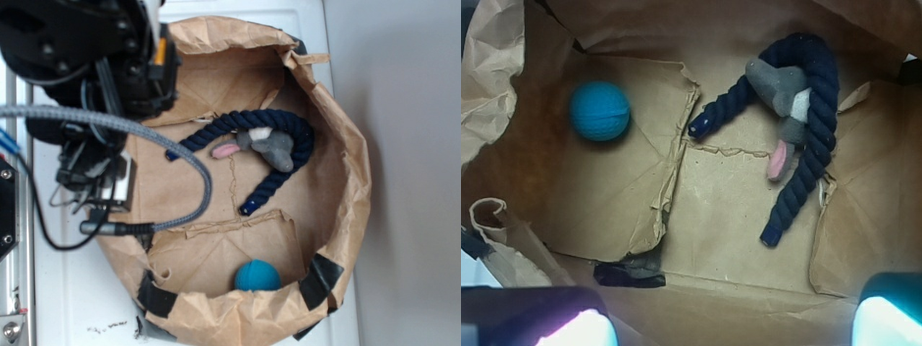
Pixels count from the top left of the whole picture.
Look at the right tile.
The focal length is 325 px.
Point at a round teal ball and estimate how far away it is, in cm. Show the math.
Position in the image: (599, 110)
Edges: (569, 111), (630, 111)
Span in the image = 630 − 569 = 61 px
Physical span ≈ 3.9 cm
Distance = focal length × physical span ÷ span in the image = 325 × 3.9 ÷ 61 = 20.8 cm
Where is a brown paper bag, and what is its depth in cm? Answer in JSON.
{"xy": [741, 246], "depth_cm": 22.6}
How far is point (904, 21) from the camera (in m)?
0.15
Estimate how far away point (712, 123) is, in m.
0.22
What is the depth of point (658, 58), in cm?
24.1
